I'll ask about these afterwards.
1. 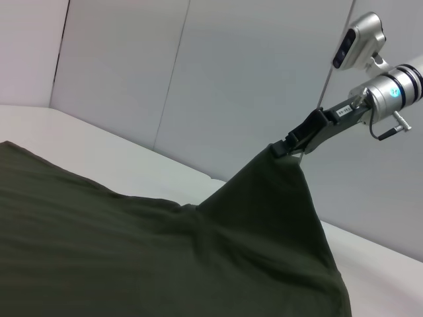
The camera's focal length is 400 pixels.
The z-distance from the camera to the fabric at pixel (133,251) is 50.2 cm.
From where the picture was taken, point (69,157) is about 80.5 cm away.
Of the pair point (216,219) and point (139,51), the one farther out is point (139,51).
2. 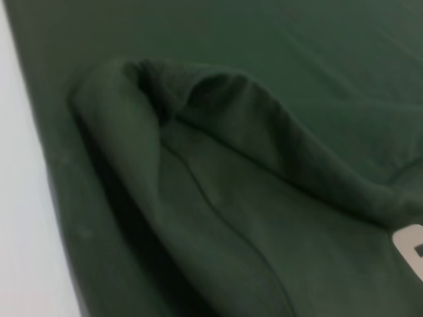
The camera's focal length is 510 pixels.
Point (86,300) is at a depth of 19.6 cm.
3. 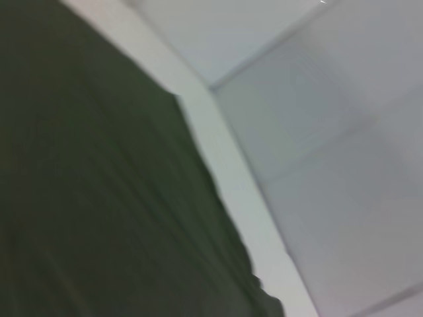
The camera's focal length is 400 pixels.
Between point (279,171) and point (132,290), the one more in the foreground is point (132,290).
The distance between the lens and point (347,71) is 85.6 cm.
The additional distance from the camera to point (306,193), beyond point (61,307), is 58.6 cm.
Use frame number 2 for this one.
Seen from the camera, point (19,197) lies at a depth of 20.6 cm.
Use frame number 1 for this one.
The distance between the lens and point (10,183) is 59.6 cm.
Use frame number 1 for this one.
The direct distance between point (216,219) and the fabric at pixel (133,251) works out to 16.7 cm.
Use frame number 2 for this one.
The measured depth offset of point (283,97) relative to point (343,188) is 4.8 cm.
